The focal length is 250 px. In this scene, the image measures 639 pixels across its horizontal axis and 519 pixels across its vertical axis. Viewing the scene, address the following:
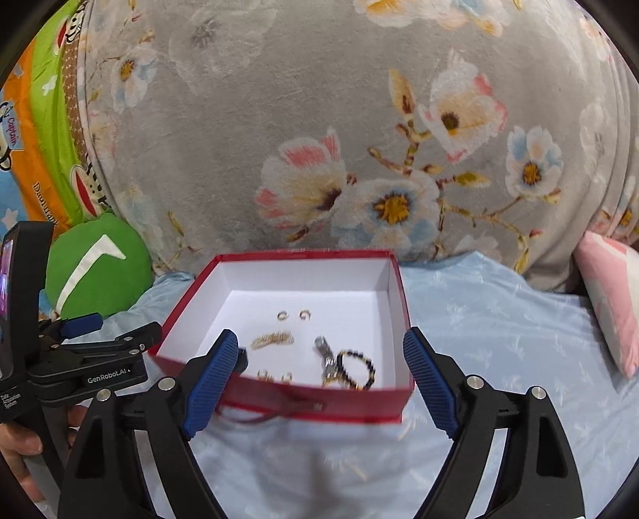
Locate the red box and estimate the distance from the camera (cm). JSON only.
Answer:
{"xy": [320, 403], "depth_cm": 23.4}

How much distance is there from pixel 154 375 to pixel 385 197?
1.678ft

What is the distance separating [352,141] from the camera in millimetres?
367

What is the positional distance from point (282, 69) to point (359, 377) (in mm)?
470

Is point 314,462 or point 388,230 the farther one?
point 388,230

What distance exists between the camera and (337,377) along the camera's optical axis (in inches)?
12.03

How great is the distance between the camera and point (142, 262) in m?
0.553

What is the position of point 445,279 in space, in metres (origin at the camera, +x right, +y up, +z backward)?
(0.241, -0.021, -0.440)

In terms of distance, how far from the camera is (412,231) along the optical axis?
0.461m

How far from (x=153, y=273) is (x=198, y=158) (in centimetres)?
39.0

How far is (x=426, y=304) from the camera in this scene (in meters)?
0.410

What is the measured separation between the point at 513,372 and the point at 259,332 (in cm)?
42.0

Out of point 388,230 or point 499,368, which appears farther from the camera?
point 388,230

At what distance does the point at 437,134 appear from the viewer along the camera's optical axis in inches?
13.17

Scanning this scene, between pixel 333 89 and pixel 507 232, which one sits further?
pixel 507 232

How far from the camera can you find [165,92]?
31.1 cm

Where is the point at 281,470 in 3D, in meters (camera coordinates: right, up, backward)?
(-0.044, -0.221, -0.201)

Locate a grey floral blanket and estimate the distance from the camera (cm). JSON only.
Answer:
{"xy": [320, 140], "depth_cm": 36.7}

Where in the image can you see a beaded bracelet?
(358, 369)

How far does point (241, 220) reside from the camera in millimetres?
487
